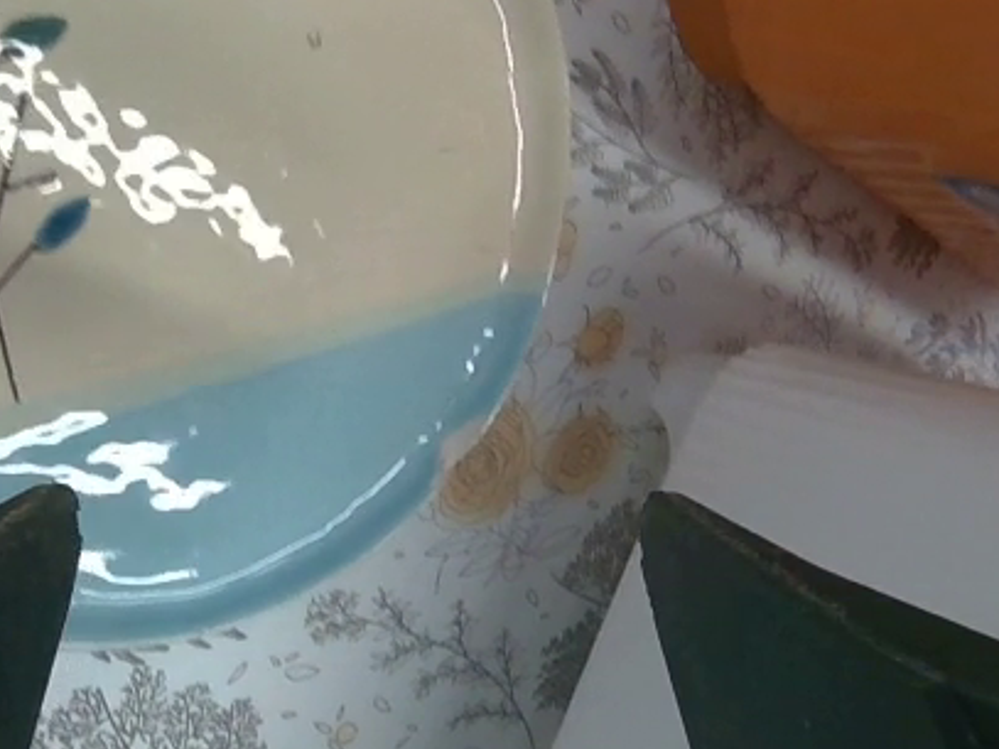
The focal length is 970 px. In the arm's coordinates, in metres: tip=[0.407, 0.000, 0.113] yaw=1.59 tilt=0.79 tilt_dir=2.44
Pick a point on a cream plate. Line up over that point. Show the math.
Cream plate: at (99, 146)
Going straight down, the gripper lands at: (139, 368)
Offset right in the picture ~ -0.006 m
Offset up in the picture ~ 0.050 m
Picture right, in the arm's axes = (cos(yaw), sin(yaw)) = (cos(1.59), sin(1.59)) = (-0.019, 1.000)
Picture up, in the arm's axes = (-sin(yaw), cos(yaw)) = (-1.000, -0.019)
Move = offset right * picture right + offset up * picture up = -0.006 * (-0.019, 1.000) + 0.050 * (-1.000, -0.019) = (-0.050, -0.007) m
New position = tip + move = (0.407, 0.000) + (-0.050, -0.007) = (0.357, -0.007) m
Length of the move = sqrt((-0.050)**2 + (-0.007)**2) = 0.050 m
Lined up before moving (within 0.02 m)? 0.050 >= 0.02, so no
